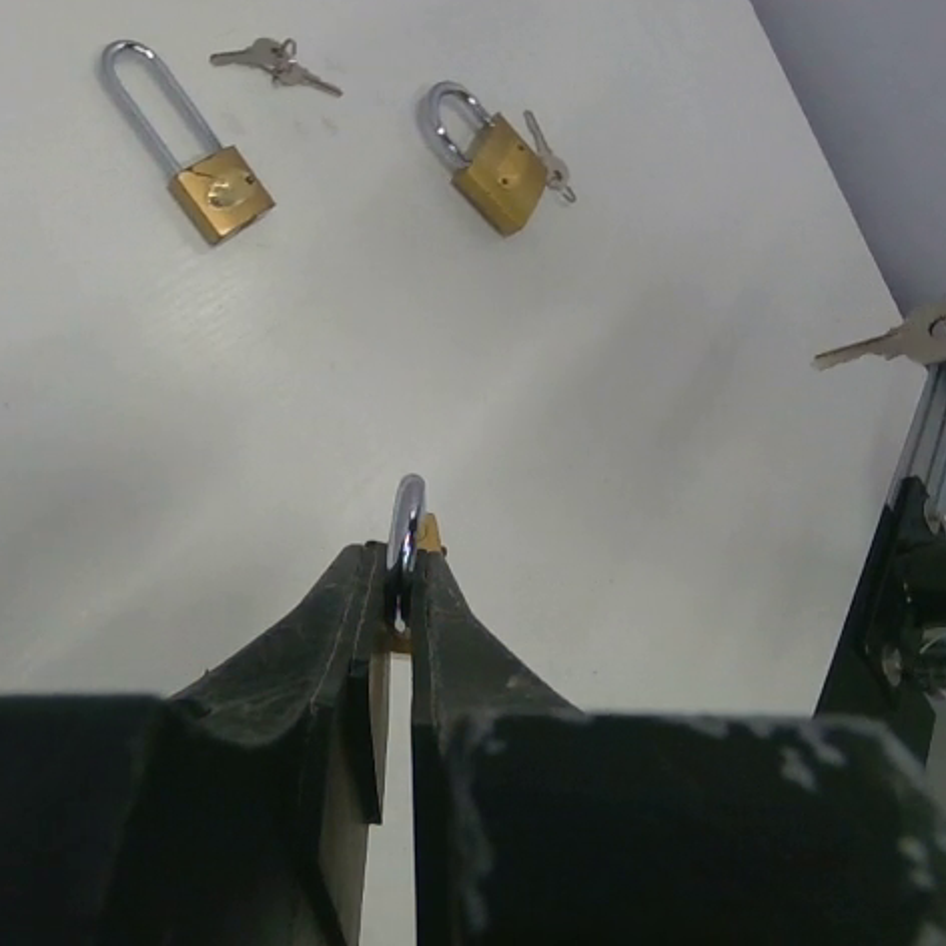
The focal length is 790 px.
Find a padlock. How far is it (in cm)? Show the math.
Location: (219, 191)
Edge pixels: (110, 44), (245, 228)
Apparent span = sqrt((245 - 110)^2 + (228 - 44)^2) = 228 px
True span: about 7.6 cm
Distance from the camera = focal length * true span / apparent span = 790 * 7.6 / 228 = 26.3 cm
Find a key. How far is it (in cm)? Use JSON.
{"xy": [926, 337], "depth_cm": 16.8}
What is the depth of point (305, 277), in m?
0.306
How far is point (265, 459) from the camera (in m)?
0.282
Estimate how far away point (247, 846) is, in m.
0.045
